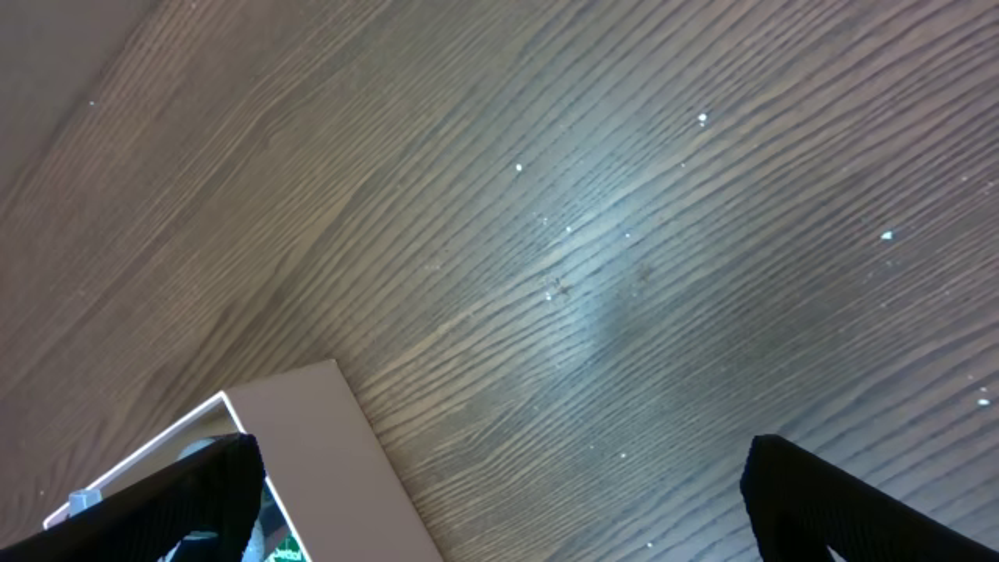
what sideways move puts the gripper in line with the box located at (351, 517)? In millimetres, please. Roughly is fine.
88 millimetres left.

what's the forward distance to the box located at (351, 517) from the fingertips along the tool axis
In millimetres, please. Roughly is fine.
147 millimetres.

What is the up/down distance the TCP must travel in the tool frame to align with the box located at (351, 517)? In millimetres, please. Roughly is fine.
189 millimetres down.

